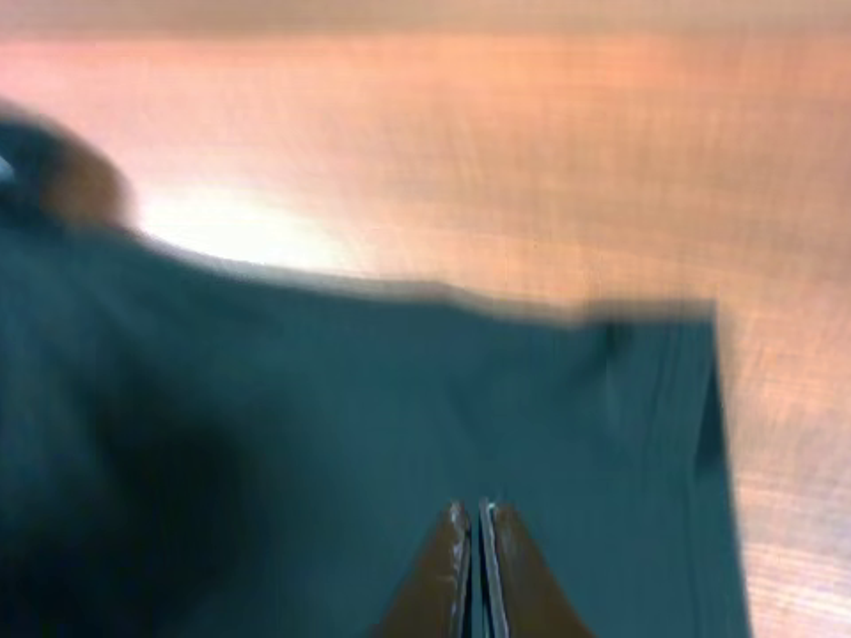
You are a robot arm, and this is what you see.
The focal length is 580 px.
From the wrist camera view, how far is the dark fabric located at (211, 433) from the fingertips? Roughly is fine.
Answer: 0.24 meters
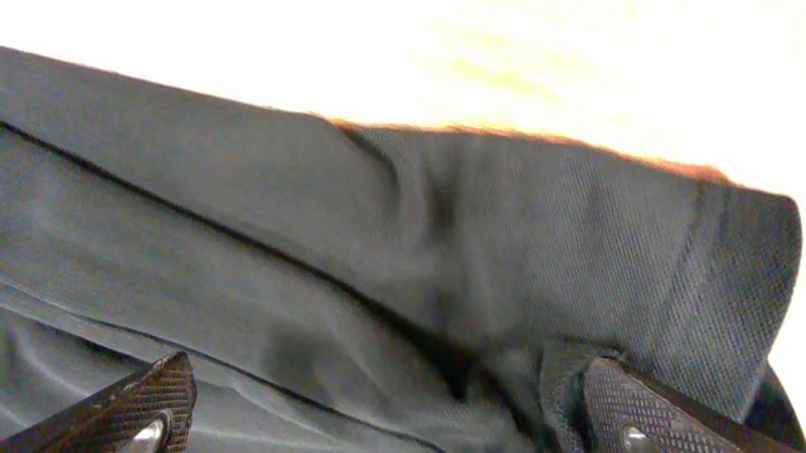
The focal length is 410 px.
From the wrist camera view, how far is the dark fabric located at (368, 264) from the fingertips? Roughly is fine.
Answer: 0.04 meters
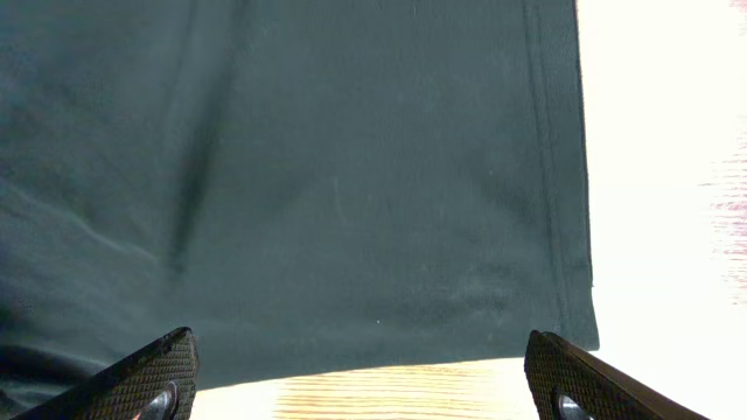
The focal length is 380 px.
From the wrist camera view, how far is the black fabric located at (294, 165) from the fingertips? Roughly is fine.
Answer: 0.14 meters
